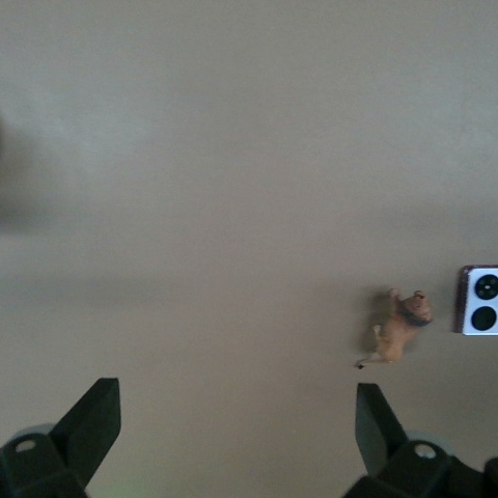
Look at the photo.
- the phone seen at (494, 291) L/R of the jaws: Right.
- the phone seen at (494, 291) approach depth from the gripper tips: 12 in.
